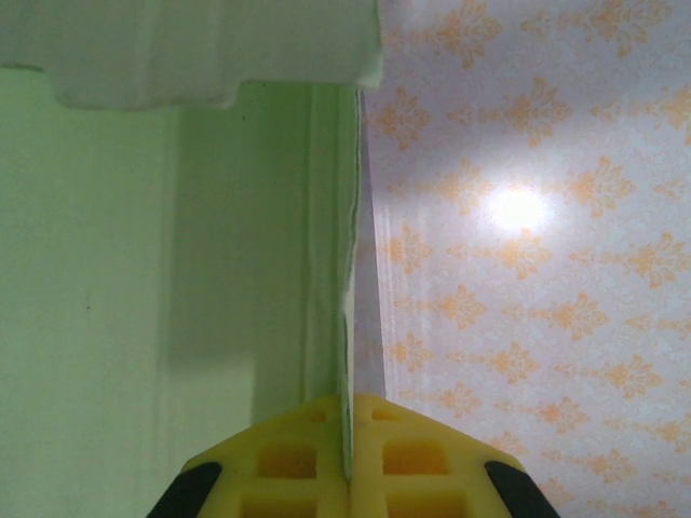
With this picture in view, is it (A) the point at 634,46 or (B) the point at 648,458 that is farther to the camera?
(B) the point at 648,458

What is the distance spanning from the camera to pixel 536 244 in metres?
0.433

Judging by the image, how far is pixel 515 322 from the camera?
1.568 feet

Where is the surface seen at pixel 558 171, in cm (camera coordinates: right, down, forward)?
(19.7, -8.0, 39.7)

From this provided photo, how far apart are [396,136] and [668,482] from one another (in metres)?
0.526

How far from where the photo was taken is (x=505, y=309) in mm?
474

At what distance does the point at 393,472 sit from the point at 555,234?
408 millimetres

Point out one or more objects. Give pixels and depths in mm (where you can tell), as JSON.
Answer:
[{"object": "wall", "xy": [540, 325], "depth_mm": 470}, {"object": "paper box", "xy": [109, 271]}]

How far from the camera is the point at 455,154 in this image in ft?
1.371

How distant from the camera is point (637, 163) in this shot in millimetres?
374

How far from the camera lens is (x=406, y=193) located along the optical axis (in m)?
0.450

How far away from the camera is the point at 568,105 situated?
371mm

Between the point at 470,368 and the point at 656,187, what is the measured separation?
28.0 cm

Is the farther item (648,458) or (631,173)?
(648,458)

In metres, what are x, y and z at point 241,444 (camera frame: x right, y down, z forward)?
(-0.018, 0.031, 0.069)

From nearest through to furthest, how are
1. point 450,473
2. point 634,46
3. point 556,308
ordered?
point 450,473 → point 634,46 → point 556,308

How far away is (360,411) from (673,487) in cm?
63.0

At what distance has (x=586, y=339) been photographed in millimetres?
461
